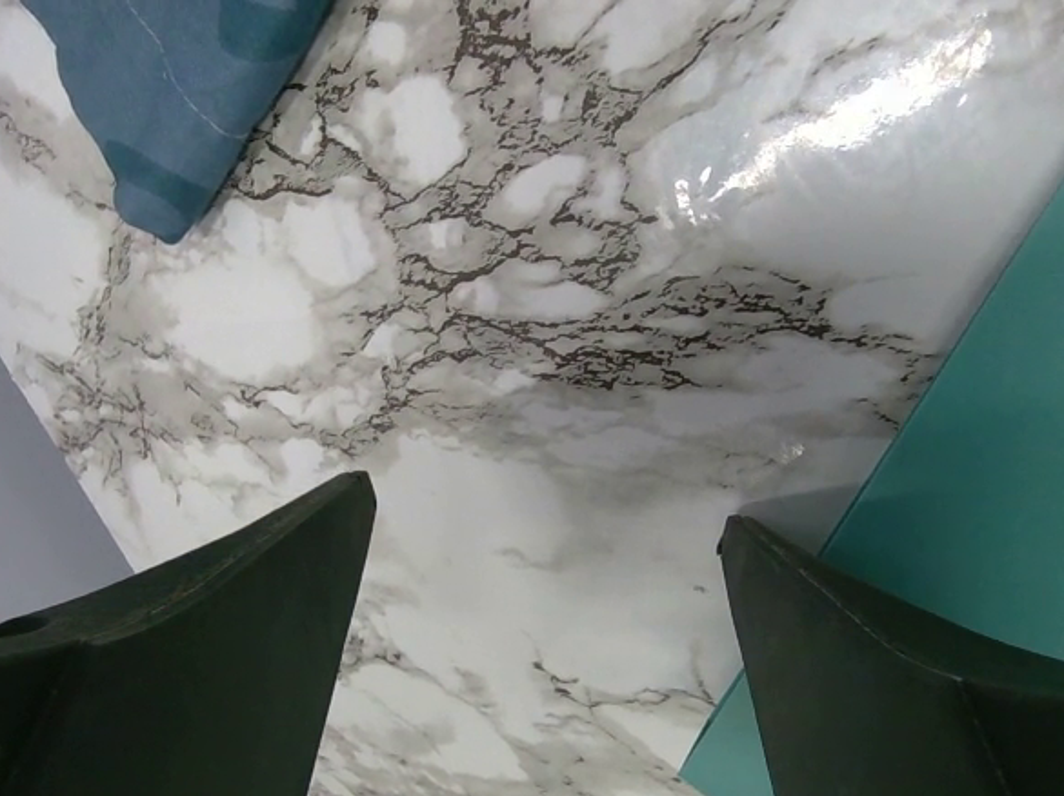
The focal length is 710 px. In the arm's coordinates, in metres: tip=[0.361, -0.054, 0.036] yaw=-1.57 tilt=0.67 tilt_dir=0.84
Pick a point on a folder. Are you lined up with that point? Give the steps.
Folder: pixel (1037, 455)
Going straight down, the gripper lands at: (593, 485)
Gap right in the image ≈ 0.083 m
Gap up in the image ≈ 0.032 m
Image right, in the arm's axes = (cos(yaw), sin(yaw)) = (cos(-1.57), sin(-1.57)) = (0.001, -1.000)
Image up, in the arm's axes = (-sin(yaw), cos(yaw)) = (1.000, 0.001)
Move = gap right · image right + gap up · image up = 0.083 · (0.001, -1.000) + 0.032 · (1.000, 0.001) = (0.032, -0.083) m
New position = tip + move = (0.361, -0.054) + (0.032, -0.083) = (0.393, -0.137) m
Distance to move = √(0.032² + (-0.083)²) = 0.089 m
Lined up (within 0.02 m)? 0.089 ≥ 0.02, so no
